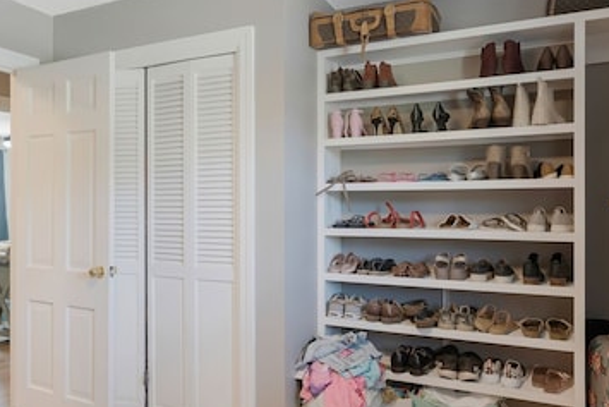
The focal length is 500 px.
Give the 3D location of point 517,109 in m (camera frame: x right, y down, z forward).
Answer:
(0.98, -0.43, 2.35)

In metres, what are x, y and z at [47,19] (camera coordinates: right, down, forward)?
(-1.55, -1.10, 2.95)

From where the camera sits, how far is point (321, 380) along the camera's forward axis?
2.28 m

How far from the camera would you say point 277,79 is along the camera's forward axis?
237 cm

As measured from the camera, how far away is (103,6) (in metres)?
2.81

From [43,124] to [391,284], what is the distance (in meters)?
2.08

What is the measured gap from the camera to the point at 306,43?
2.59 m

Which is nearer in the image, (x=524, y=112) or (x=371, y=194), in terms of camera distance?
(x=524, y=112)

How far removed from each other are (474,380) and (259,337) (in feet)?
3.45

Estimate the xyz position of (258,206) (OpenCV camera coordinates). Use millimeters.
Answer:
(-229, 20, 2402)

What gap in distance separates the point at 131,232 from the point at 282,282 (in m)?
0.97

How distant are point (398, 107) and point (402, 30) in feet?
1.48

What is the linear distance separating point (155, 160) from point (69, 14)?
42.6 inches

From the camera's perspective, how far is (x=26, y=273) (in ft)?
8.97

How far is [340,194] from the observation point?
2.85 metres

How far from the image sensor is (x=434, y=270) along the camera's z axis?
8.26 ft

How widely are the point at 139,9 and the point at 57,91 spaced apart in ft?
2.08

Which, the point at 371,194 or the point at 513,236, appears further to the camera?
the point at 371,194

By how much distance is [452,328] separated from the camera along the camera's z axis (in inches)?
95.1

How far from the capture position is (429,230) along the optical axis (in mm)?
2443
